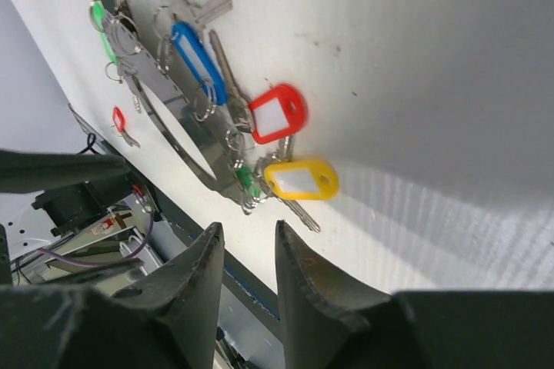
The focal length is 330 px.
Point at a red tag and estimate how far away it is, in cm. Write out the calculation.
Position in the image: (279, 111)
Edge pixels: (268, 91), (284, 136)
Size in pixels = √((284 − 268)² + (136 − 91)²) = 48 px
True size ≈ 2.1 cm
Depth = focal length × true size ÷ size in pixels = 330 × 2.1 ÷ 48 = 14.4 cm
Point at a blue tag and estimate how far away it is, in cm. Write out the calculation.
Position in the image: (189, 46)
Edge pixels: (175, 23), (223, 103)
Size in pixels = √((223 − 175)² + (103 − 23)²) = 93 px
True size ≈ 4.8 cm
Depth = focal length × true size ÷ size in pixels = 330 × 4.8 ÷ 93 = 17.0 cm
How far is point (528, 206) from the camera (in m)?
0.090
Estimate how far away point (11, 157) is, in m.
0.137
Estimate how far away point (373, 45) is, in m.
0.100
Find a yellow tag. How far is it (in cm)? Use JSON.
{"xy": [302, 180], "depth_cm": 16.3}
